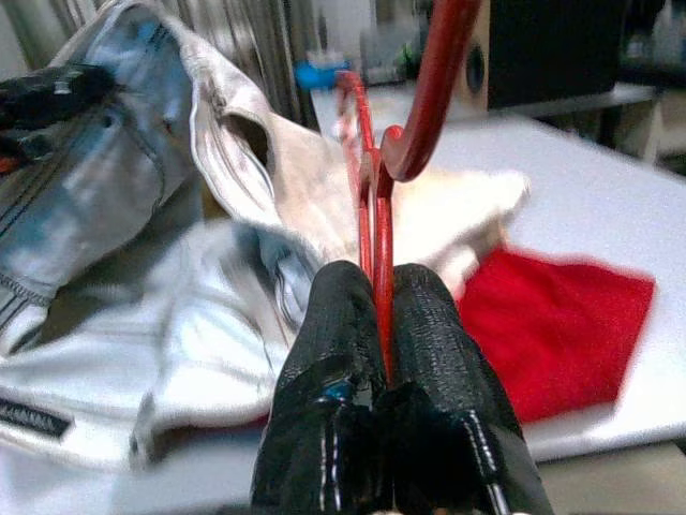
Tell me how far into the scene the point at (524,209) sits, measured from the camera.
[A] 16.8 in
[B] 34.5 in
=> [A] 16.8 in
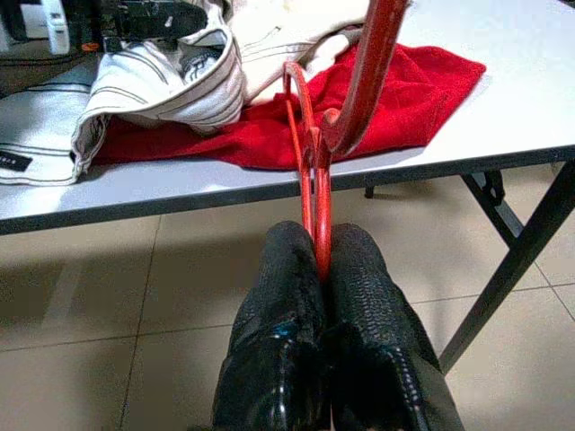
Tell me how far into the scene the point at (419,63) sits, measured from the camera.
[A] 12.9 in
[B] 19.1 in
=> [A] 12.9 in
